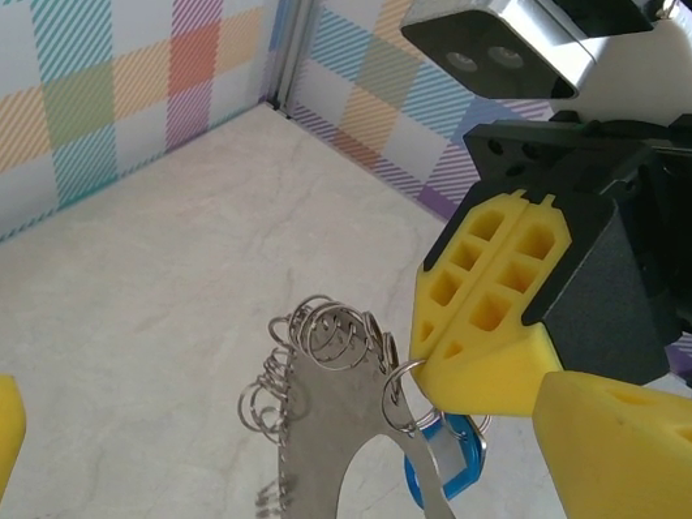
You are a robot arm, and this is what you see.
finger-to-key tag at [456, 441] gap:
9 cm
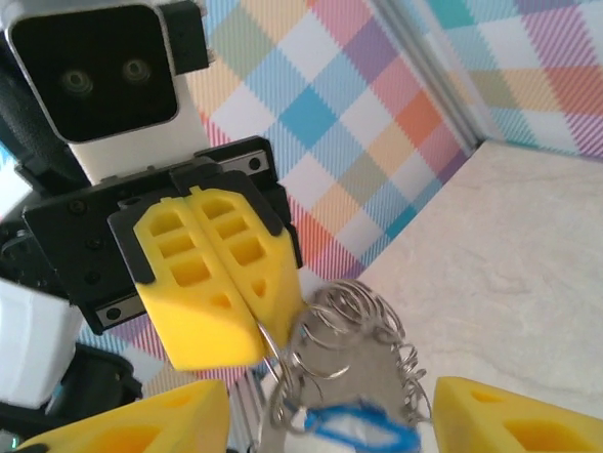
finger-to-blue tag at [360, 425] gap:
3 cm
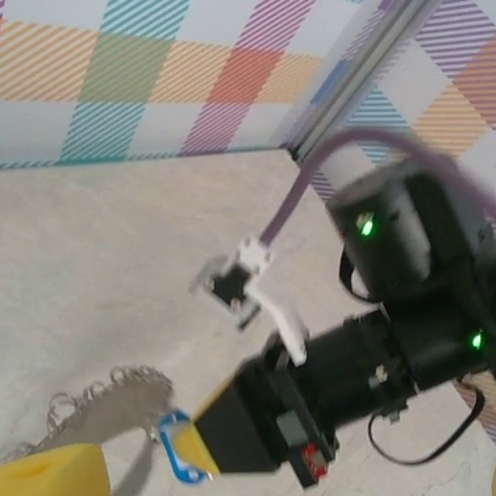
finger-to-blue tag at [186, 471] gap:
26 cm
